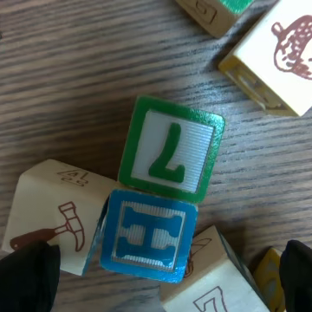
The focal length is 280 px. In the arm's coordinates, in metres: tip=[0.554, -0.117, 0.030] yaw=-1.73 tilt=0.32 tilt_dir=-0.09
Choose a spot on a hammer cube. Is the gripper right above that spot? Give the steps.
Hammer cube: at (55, 226)
Where the gripper would land: (156, 253)
Error right in the image ≈ -0.035 m
Error up in the image ≈ 0.009 m
Image right, in the arm's axes = (cos(yaw), sin(yaw)) = (cos(-1.73), sin(-1.73)) = (-0.159, -0.987)
Image up, in the arm's axes = (-sin(yaw), cos(yaw)) = (0.987, -0.159)
Move = error right · image right + error up · image up = -0.035 · (-0.159, -0.987) + 0.009 · (0.987, -0.159) = (0.014, 0.033) m
Target = tip + move = (0.554, -0.117) + (0.014, 0.033) = (0.568, -0.084) m
Length of the move = √(0.014² + 0.033²) = 0.036 m
Lined up (within 0.02 m)? 0.036 ≥ 0.02, so no
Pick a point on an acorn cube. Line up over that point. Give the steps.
Acorn cube: at (305, 52)
Where the gripper would land: (156, 253)
Error right in the image ≈ 0.046 m
Error up in the image ≈ 0.067 m
Image right, in the arm's axes = (cos(yaw), sin(yaw)) = (cos(-1.73), sin(-1.73)) = (-0.159, -0.987)
Image up, in the arm's axes = (-sin(yaw), cos(yaw)) = (0.987, -0.159)
Move = error right · image right + error up · image up = 0.046 · (-0.159, -0.987) + 0.067 · (0.987, -0.159) = (0.059, -0.056) m
Target = tip + move = (0.554, -0.117) + (0.059, -0.056) = (0.613, -0.173) m
Length of the move = √(0.059² + (-0.056)²) = 0.081 m
Lined up already (within 0.02 m)? 0.081 ≥ 0.02, so no
